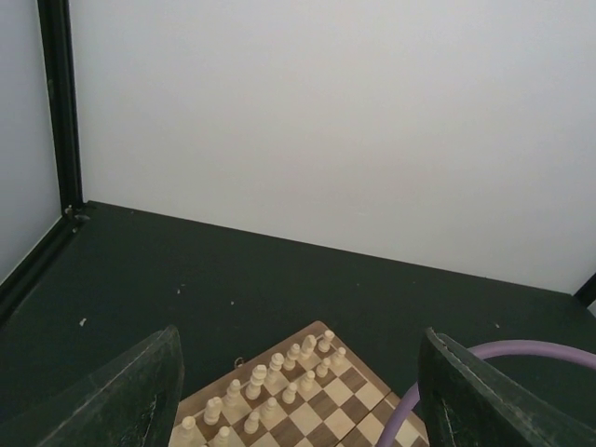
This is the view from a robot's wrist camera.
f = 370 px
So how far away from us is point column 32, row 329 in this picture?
Around 45.9 cm.
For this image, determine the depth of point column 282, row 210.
About 74.5 cm from the camera.
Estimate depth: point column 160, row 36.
Around 55.6 cm.
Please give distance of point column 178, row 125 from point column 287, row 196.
Roughly 23.9 cm in a straight line.
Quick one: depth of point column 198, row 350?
I'd estimate 49.5 cm.
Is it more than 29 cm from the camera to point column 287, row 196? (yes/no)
yes
